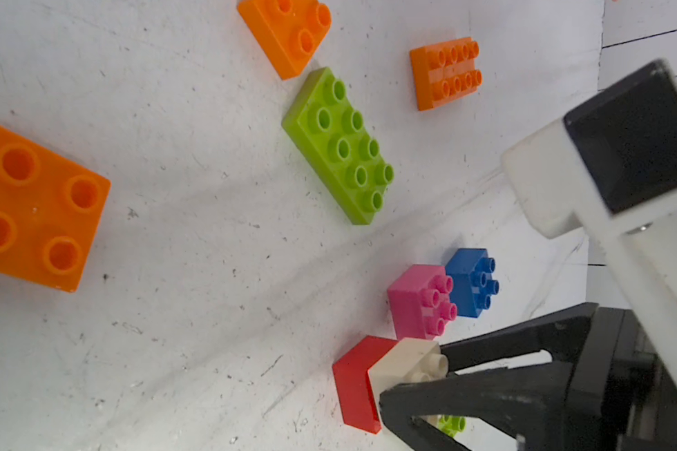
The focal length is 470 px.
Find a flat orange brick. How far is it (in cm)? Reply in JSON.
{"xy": [25, 206], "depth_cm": 11.4}
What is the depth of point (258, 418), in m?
0.19
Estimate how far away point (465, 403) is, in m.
0.17
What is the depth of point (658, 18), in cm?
59.2
